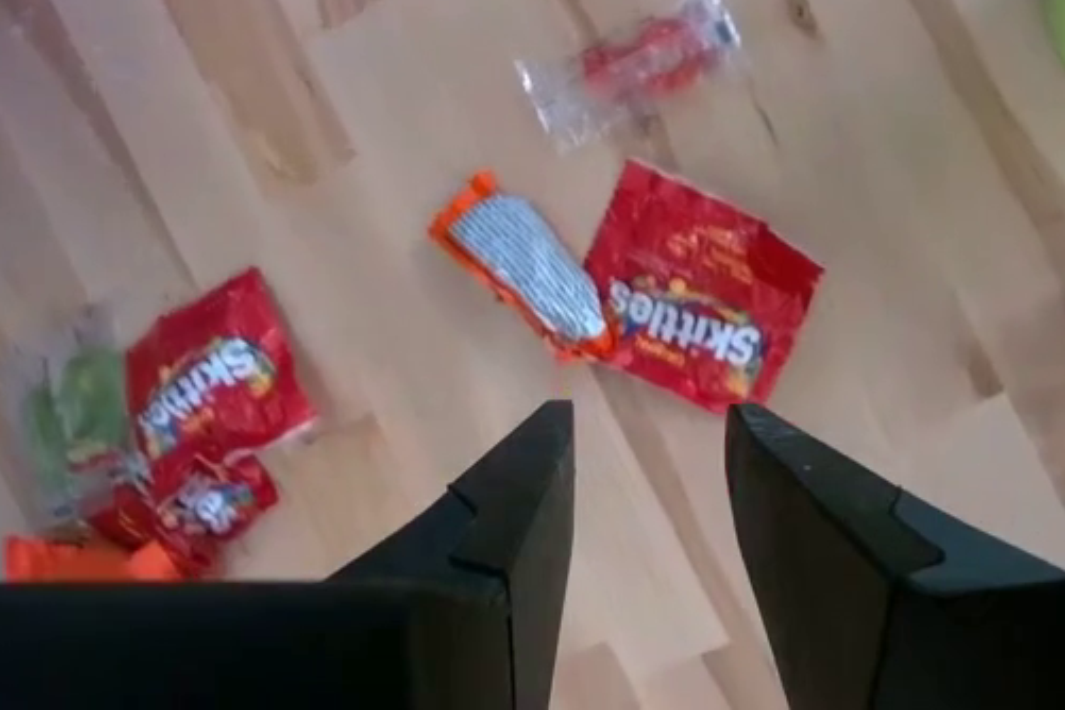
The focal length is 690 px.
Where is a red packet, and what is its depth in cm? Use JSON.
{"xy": [706, 283], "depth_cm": 25.1}
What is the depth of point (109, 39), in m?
0.28
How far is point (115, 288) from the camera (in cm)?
28.7
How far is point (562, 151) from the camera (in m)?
0.26
